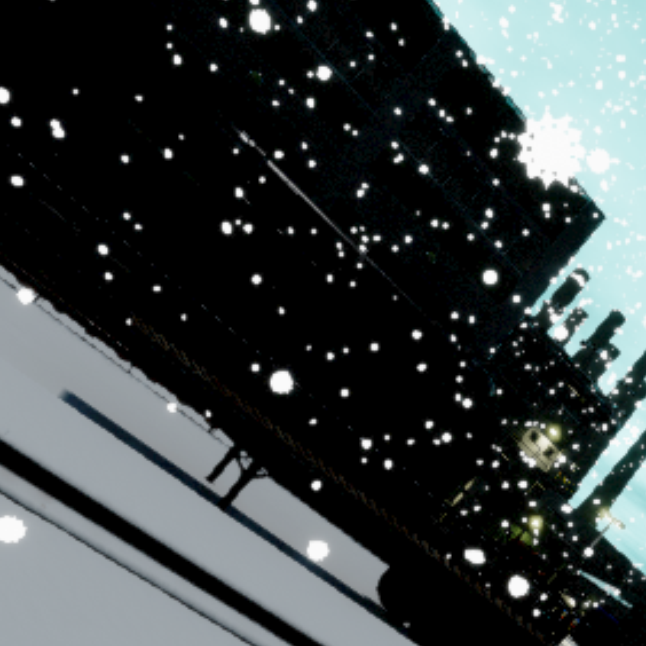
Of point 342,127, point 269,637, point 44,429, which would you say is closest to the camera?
point 269,637

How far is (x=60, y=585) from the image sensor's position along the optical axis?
5365 millimetres

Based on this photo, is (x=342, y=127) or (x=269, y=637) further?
(x=342, y=127)

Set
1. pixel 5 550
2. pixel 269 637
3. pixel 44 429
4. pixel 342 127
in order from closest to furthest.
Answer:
pixel 5 550, pixel 269 637, pixel 44 429, pixel 342 127

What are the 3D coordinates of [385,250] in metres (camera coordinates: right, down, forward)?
(2.45, -2.44, 27.43)

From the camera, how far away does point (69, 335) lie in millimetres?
15905

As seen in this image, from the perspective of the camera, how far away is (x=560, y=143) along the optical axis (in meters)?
1.81

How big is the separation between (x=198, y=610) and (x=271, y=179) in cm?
1959

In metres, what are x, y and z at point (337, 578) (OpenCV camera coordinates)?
(0.29, 4.99, 13.86)

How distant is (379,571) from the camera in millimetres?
16729

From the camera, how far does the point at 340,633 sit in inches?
319

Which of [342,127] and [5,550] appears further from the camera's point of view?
[342,127]

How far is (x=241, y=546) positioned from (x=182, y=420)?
770cm

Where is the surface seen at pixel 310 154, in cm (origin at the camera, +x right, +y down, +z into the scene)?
(-15, -542, 2676)

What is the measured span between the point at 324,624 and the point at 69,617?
3.76m

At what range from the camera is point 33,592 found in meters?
5.01

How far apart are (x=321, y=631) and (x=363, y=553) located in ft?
32.6

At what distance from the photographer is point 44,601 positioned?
5.00 m

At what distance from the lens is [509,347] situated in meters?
45.6

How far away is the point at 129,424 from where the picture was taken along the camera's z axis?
13509 mm

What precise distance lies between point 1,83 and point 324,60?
34.3 ft

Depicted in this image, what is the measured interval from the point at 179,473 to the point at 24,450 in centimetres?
635
